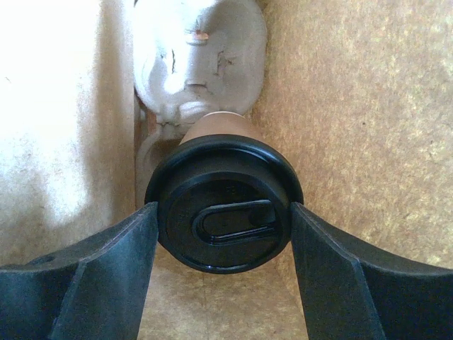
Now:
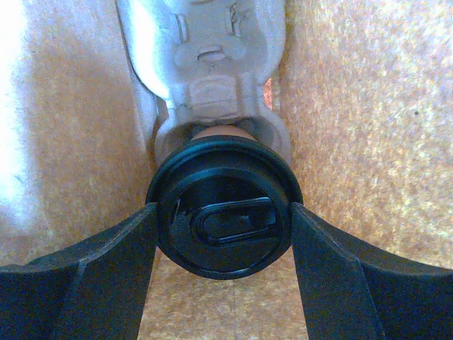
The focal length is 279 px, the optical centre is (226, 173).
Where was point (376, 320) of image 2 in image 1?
on the gripper
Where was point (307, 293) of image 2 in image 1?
on the gripper
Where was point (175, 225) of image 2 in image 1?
moved
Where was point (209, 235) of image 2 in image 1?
moved
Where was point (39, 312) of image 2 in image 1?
on the gripper
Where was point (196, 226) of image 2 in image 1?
moved
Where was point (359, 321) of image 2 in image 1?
on the gripper
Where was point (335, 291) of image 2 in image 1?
on the gripper
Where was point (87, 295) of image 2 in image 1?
on the gripper
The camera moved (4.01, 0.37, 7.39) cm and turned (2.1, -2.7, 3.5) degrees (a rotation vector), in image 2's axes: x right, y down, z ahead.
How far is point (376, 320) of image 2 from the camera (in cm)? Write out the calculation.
In image 1: it moves with the camera, so can't triangulate
Depth by eye ~ 3.1 cm
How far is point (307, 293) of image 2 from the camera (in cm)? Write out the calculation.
In image 1: it moves with the camera, so can't triangulate
Depth by eye ~ 3.1 cm
